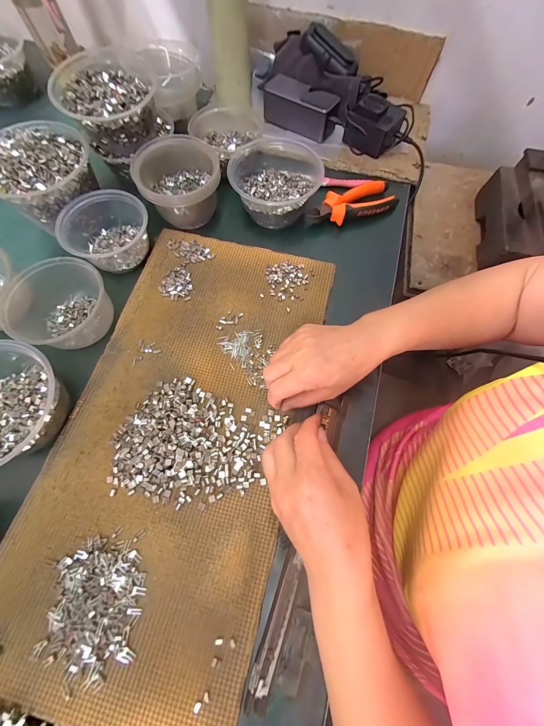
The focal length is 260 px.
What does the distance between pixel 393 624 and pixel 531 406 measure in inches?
10.81

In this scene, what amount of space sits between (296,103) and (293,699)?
2.497 ft

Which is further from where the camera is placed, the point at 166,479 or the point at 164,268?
the point at 164,268

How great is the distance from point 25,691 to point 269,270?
1.593 ft

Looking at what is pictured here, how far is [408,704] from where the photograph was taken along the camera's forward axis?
17.8 cm

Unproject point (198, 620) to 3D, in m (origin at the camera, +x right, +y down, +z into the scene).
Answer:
(-0.068, 0.237, 0.244)

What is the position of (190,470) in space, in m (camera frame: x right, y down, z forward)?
(-0.088, 0.116, 0.286)

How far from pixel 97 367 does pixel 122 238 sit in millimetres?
194

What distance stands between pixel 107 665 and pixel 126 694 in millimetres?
28

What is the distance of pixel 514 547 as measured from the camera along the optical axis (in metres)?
0.167

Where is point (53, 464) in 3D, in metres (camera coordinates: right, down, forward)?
(-0.240, 0.112, 0.291)

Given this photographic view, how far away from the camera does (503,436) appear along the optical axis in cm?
19.9

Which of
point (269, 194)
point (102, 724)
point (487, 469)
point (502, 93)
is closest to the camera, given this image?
point (487, 469)

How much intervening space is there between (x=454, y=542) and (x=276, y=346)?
0.247 metres

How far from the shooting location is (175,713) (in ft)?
0.731

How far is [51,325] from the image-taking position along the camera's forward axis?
34.7 centimetres

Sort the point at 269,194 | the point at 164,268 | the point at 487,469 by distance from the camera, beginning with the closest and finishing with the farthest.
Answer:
1. the point at 487,469
2. the point at 164,268
3. the point at 269,194

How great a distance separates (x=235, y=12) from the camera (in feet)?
1.241

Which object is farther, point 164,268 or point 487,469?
point 164,268

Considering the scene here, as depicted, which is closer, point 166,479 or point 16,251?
point 166,479

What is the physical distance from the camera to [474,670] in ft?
0.501

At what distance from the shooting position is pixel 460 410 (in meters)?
0.238

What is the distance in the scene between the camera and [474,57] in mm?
453
